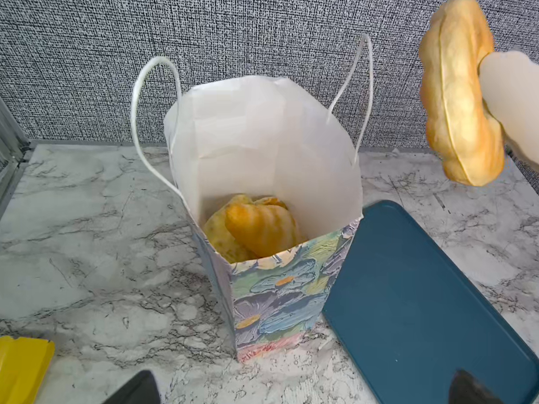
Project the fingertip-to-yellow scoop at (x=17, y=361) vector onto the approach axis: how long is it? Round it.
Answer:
0.19 metres.
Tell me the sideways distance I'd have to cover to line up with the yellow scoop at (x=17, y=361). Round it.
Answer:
0.34 metres to the left.
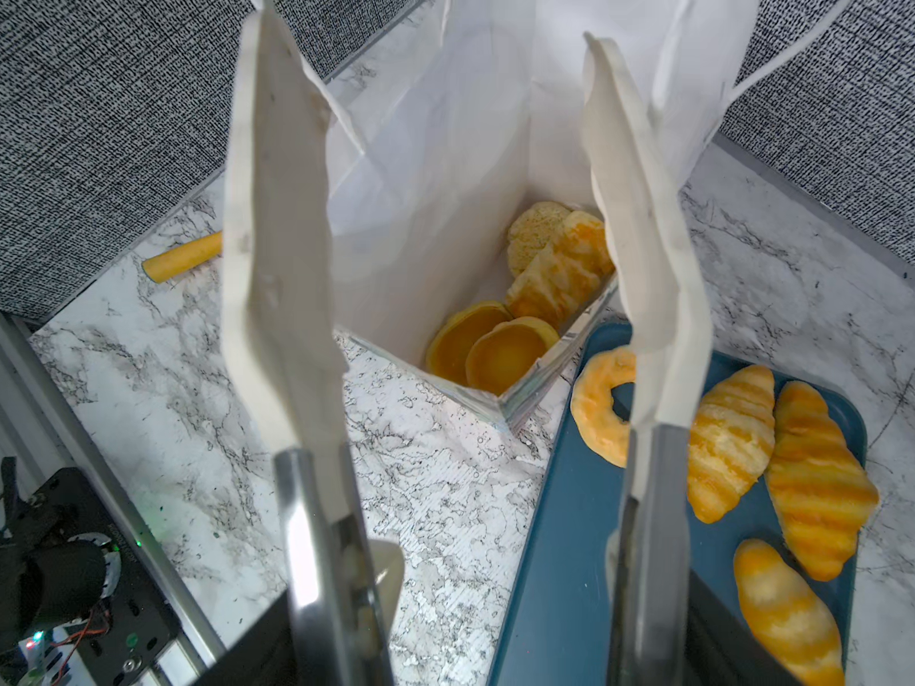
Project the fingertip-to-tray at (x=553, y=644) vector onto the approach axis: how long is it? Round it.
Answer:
0.12 metres.
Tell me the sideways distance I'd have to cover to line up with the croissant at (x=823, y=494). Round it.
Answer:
0.26 metres to the right.
